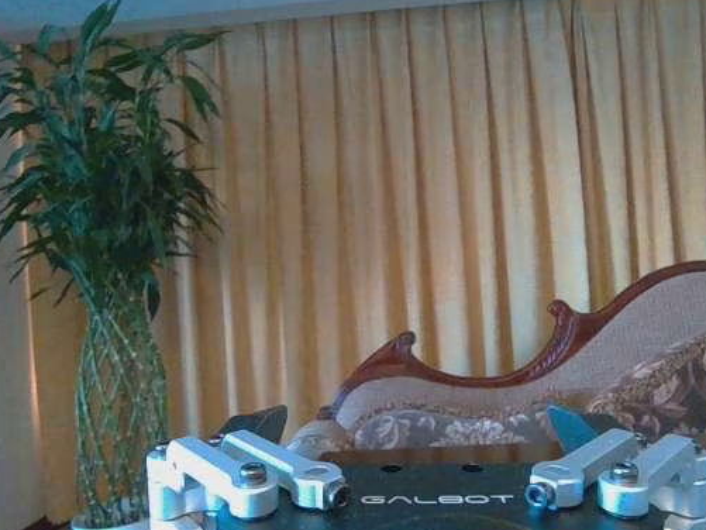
d(the sofa at x=615, y=367, the curtains at x=502, y=182) - 102 cm
camera range to the sofa at x=615, y=367 - 183 cm
camera-nearest of the spot at x=228, y=346 and the tall plant at x=109, y=224 - The tall plant at x=109, y=224
far object the spot at x=482, y=258 vs the spot at x=605, y=316 - The spot at x=482, y=258
range to the curtains at x=502, y=182 - 251 cm
the spot at x=474, y=413 z-depth - 179 cm
the spot at x=629, y=229 / the tall plant at x=109, y=224 distance - 214 cm
